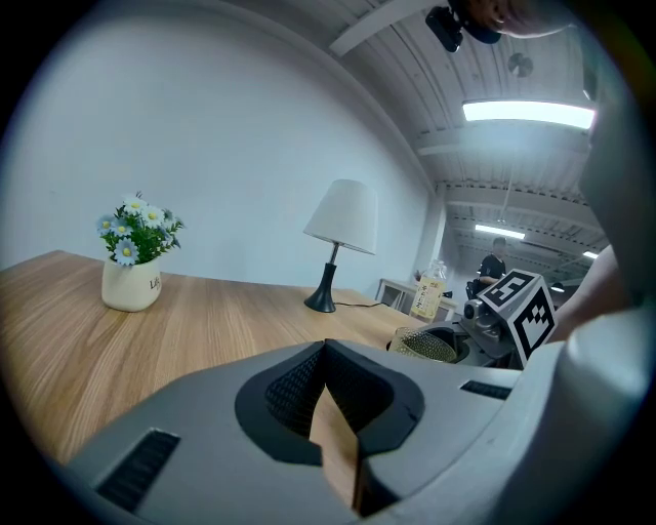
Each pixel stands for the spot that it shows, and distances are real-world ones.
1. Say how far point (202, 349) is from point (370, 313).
Approx. 44.4 centimeters.
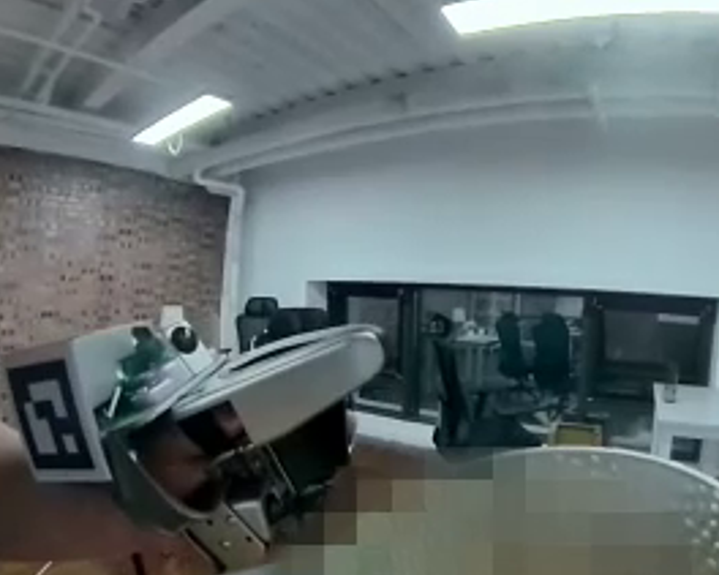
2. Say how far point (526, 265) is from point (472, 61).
Approx. 137.3 centimeters.
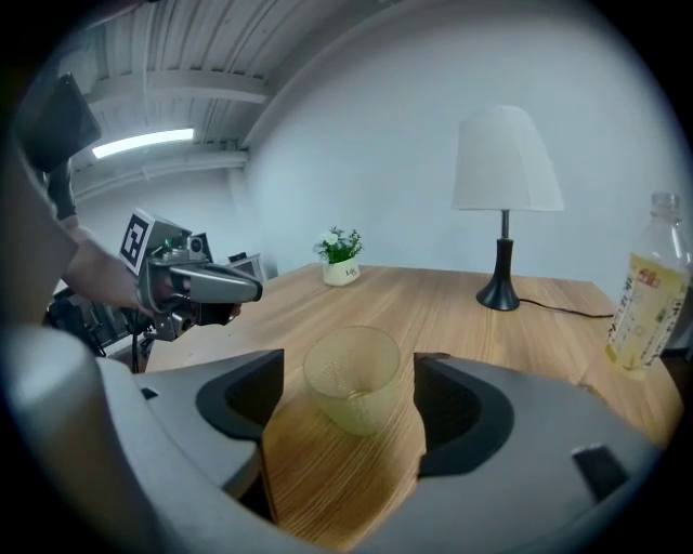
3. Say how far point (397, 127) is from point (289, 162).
Approx. 108.6 centimeters.
